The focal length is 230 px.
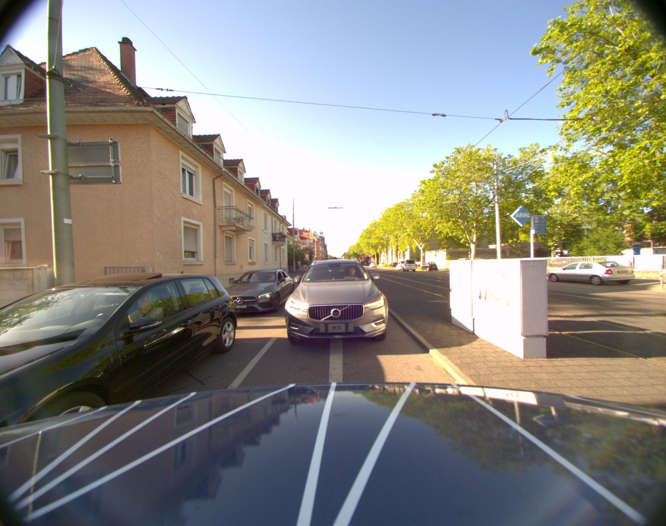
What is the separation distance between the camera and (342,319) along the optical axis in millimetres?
3723

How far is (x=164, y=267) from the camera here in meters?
9.91

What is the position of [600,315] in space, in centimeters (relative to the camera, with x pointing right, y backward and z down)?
(697, -613, 131)

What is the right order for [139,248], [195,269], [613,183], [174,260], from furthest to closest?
[613,183]
[195,269]
[174,260]
[139,248]

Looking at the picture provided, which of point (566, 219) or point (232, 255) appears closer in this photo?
point (232, 255)

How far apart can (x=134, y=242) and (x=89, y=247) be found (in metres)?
1.77

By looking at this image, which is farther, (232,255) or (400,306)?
(232,255)

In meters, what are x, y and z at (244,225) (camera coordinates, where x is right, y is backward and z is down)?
(-7.11, -18.59, -3.21)

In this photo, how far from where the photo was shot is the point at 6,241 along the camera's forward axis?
945 cm

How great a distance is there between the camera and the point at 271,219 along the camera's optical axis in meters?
26.5

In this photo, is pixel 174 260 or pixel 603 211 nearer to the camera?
pixel 174 260

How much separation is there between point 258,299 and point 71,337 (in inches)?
162

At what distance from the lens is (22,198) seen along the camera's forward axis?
9.20 m

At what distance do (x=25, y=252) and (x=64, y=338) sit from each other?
10.7 m

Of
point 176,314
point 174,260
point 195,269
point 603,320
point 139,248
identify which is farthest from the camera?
point 195,269

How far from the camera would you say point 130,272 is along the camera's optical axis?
927 cm

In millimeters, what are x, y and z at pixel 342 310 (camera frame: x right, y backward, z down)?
(137, -3848, 743)

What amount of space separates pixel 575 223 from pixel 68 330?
57.9 metres

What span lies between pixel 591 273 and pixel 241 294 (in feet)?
64.0

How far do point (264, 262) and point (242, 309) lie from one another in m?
16.9

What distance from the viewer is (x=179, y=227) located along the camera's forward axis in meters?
10.9

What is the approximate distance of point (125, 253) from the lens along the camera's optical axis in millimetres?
9254

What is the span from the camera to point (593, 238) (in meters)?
21.4
